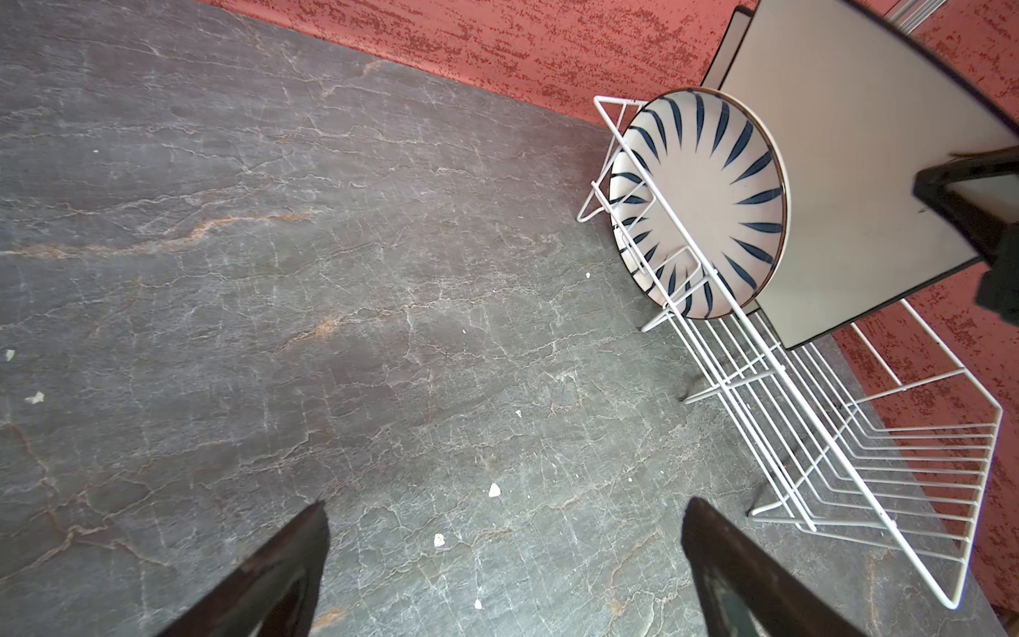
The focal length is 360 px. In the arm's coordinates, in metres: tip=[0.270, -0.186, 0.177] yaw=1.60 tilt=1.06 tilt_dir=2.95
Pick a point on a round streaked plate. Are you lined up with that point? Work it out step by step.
Round streaked plate: pixel (702, 144)
Going straight down, the gripper lands at: (400, 543)
Offset right in the picture ≈ 0.192 m
Offset up in the picture ≈ 0.276 m
Picture right, in the arm's axes = (cos(yaw), sin(yaw)) = (cos(1.60), sin(1.60)) = (-0.029, 1.000)
Picture up, in the arm's axes = (-sin(yaw), cos(yaw)) = (-1.000, -0.029)
Move = offset right × picture right + offset up × picture up = 0.192 × (-0.029, 1.000) + 0.276 × (-1.000, -0.029) = (-0.282, 0.184) m
New position = tip + move = (0.270, -0.186) + (-0.282, 0.184) = (-0.012, -0.002) m
Length of the move = √((-0.282)² + 0.184²) = 0.337 m
Lined up (within 0.02 m)? 0.337 ≥ 0.02, so no
